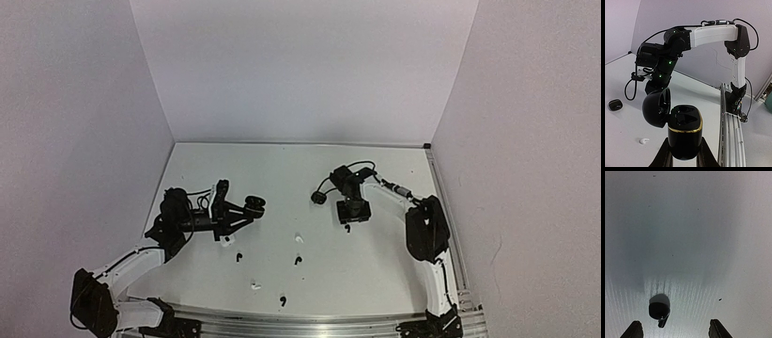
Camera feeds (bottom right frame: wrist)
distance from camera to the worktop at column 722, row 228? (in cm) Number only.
10.9
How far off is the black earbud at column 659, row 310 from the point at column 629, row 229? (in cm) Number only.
7.0
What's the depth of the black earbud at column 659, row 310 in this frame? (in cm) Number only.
11.4
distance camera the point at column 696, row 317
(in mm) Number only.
134
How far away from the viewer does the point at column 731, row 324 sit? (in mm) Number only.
148
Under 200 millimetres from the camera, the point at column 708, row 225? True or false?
True.
